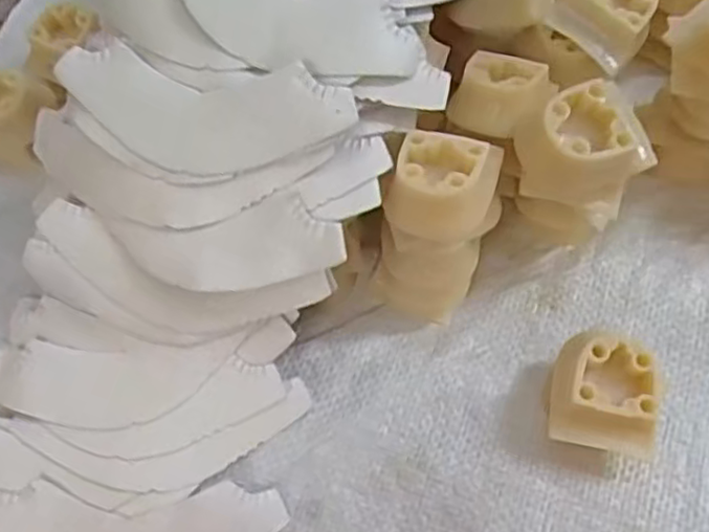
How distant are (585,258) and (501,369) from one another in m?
0.066

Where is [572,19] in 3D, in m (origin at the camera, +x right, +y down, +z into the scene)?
(0.091, -0.103, 0.286)

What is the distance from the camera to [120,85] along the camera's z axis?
10.12 inches

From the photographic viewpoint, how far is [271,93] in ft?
0.802

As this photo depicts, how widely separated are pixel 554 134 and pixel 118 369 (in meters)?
0.189

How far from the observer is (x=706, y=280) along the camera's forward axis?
0.981 ft

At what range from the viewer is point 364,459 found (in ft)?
0.884

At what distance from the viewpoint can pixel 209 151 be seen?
0.252 m

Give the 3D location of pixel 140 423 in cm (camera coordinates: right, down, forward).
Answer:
(-8.4, 6.2, 26.8)

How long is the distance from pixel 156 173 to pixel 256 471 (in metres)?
0.121

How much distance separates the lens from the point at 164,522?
26.0 centimetres

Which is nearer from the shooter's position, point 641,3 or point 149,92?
point 149,92

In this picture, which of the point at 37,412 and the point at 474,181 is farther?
the point at 37,412

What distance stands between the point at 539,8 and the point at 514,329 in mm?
136

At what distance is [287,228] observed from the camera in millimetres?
246

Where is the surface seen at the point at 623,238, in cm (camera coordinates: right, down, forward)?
(12.2, -1.3, 31.0)

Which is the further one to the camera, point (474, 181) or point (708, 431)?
point (708, 431)

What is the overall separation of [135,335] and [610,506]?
19.5 centimetres

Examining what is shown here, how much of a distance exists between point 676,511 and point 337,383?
137 millimetres

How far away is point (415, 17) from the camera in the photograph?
26.5 centimetres

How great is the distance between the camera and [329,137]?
24.2 centimetres
